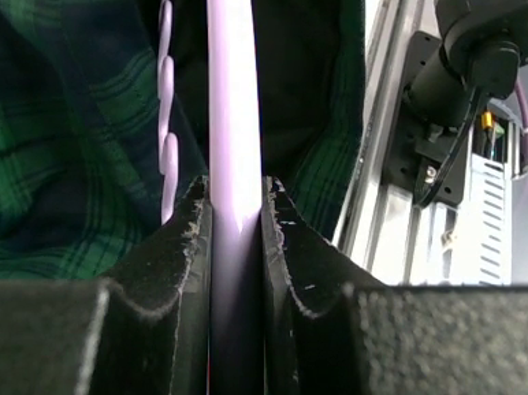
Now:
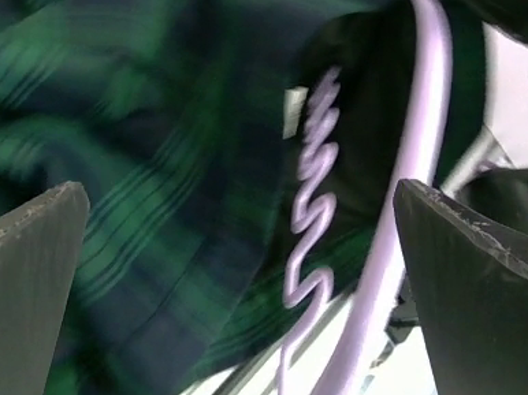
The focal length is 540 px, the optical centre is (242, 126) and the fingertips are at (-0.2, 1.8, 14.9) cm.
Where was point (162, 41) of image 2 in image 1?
[0, 119]
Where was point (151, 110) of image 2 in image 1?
[53, 179]
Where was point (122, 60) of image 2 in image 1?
out of view
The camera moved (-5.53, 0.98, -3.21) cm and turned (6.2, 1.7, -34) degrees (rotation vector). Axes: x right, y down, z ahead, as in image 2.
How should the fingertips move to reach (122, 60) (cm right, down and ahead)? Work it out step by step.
Same point in image 1: out of view, so can't triangulate
Depth ≈ 32.7 cm
Right of the camera = (x - centre x) × depth / focal length = (122 - 242) × 32.7 / 540 = -7.3 cm
Down from the camera = (y - centre y) × depth / focal length = (60 - 126) × 32.7 / 540 = -4.0 cm
From the fingertips = (right, down, depth) - fingertips = (-7.3, -4.0, 32.7) - (-0.2, 1.8, 14.9) = (-7.1, -5.8, 17.8) cm
Would closing now pinch that exact spot? no
